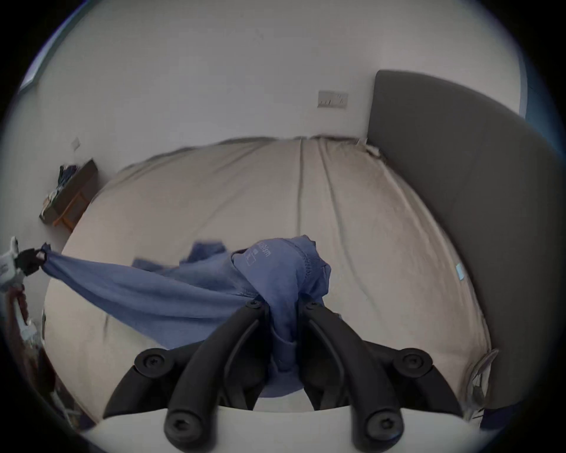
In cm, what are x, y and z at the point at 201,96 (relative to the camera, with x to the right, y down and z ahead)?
(-46.7, -74.7, 69.8)

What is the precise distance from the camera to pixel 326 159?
2.398 ft

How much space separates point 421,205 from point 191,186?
940 mm

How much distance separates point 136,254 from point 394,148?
1.158 m

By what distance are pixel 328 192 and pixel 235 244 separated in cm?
35.2

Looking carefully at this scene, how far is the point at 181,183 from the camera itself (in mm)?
650

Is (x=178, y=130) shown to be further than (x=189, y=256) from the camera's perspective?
Yes

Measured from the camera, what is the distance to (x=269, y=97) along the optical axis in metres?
0.756

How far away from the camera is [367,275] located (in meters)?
0.354

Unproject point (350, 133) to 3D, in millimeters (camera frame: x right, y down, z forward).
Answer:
(439, -609, 932)

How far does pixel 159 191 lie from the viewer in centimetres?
62.0

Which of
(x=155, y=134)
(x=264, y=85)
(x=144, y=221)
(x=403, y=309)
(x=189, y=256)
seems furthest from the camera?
(x=155, y=134)

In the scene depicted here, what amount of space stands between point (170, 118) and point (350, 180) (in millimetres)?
1101

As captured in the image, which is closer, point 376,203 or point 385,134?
point 376,203

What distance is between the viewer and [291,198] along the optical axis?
540mm

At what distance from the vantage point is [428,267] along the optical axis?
348 mm

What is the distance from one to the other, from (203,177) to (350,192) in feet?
1.988

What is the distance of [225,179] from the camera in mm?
641

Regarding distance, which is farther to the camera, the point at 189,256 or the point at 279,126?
the point at 279,126

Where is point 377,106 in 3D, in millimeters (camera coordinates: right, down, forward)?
(537, -681, 687)

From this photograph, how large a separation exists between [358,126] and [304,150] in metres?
0.467

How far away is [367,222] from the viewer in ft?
1.526

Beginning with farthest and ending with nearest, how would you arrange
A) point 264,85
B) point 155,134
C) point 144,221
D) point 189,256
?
1. point 155,134
2. point 264,85
3. point 144,221
4. point 189,256
